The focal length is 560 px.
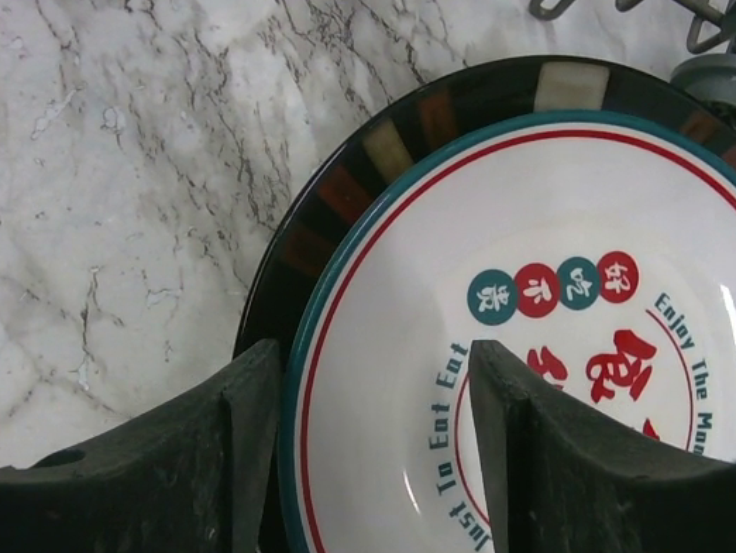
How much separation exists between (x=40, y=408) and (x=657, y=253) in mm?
208

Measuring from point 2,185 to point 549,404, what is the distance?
0.569ft

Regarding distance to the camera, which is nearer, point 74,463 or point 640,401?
point 74,463

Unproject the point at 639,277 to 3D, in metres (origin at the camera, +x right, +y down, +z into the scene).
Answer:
(0.093, 0.000, 0.184)

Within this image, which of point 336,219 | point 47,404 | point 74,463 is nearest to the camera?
point 74,463

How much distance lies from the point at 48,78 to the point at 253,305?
10.2cm

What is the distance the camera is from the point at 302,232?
154mm

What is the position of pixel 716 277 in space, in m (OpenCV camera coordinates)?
(0.122, 0.000, 0.185)

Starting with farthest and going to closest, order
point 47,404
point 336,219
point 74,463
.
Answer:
point 47,404 → point 336,219 → point 74,463

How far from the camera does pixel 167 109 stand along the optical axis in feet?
0.61

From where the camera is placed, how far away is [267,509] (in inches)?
5.88

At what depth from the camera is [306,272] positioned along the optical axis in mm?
153

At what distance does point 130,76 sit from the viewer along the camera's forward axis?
184 mm

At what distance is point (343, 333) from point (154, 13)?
4.86 inches

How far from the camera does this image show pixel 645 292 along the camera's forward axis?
185 mm

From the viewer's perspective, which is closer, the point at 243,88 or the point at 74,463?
the point at 74,463

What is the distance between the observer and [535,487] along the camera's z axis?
0.275 feet

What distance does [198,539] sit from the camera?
0.281 ft

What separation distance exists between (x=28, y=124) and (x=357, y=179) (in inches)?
4.18

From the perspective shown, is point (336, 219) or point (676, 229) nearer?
point (336, 219)

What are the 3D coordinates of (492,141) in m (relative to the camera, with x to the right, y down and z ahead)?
(0.037, -0.040, 0.163)

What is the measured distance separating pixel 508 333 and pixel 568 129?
67mm

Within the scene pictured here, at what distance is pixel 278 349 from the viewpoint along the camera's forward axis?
143 millimetres
